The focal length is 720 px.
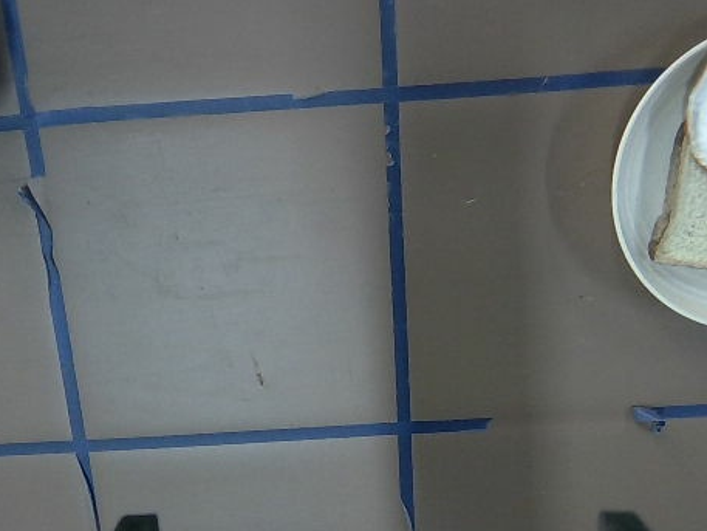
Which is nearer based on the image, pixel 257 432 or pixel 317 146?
pixel 317 146

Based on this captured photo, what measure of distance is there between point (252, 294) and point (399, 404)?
5.24 inches

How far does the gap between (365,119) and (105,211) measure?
18.6 centimetres

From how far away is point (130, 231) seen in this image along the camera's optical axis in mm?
484

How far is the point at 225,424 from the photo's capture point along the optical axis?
51.9cm

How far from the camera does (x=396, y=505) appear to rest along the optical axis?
539 millimetres

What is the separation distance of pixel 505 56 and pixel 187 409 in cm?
32.6

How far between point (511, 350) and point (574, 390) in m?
0.056

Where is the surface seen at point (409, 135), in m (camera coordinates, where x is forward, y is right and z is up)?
(0.478, 0.037, 0.086)

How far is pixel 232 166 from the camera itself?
477 mm

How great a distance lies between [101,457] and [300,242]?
0.722ft

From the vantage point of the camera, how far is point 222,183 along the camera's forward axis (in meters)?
0.479

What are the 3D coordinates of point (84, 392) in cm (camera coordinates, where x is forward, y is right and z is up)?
(50.9, -19.5, -9.2)

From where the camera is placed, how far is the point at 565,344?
0.515 metres

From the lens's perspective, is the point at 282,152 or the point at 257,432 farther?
the point at 257,432

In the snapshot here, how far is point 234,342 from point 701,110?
340 millimetres

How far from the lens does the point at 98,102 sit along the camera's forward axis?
46.4 cm

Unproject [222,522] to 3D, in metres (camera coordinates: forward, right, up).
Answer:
(0.537, -0.100, -0.195)

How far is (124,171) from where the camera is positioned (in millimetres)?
474

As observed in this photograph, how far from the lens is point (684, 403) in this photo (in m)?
0.529

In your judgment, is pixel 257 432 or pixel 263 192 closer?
pixel 263 192
